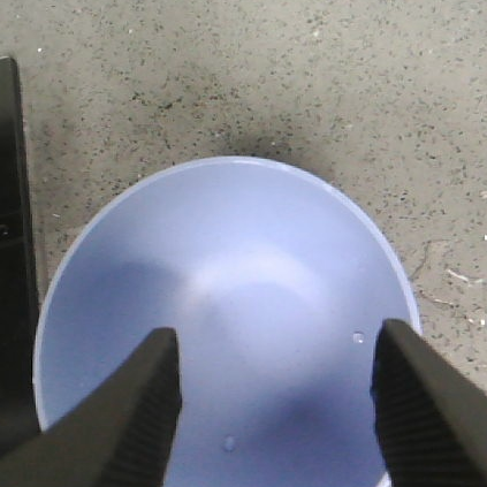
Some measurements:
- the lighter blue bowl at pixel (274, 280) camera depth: 11.2in
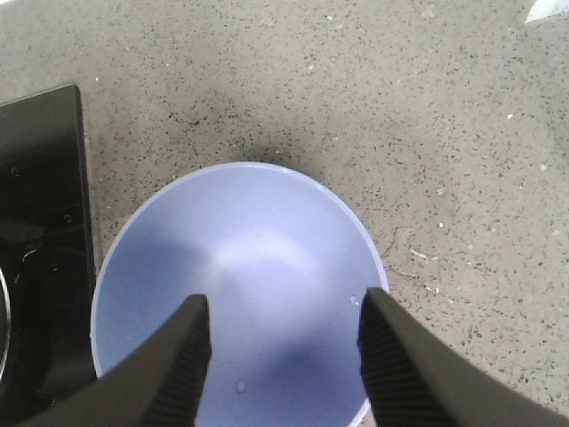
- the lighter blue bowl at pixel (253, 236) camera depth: 11.4in
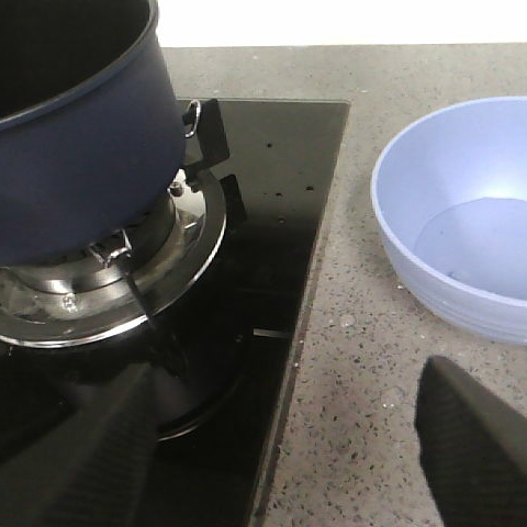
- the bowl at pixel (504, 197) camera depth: 12.9in
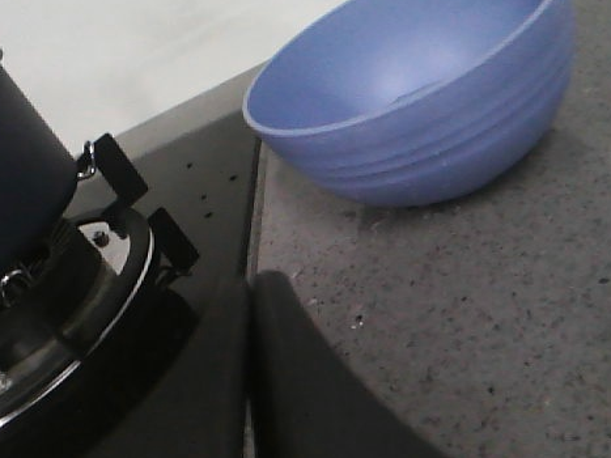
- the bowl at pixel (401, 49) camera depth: 13.5in
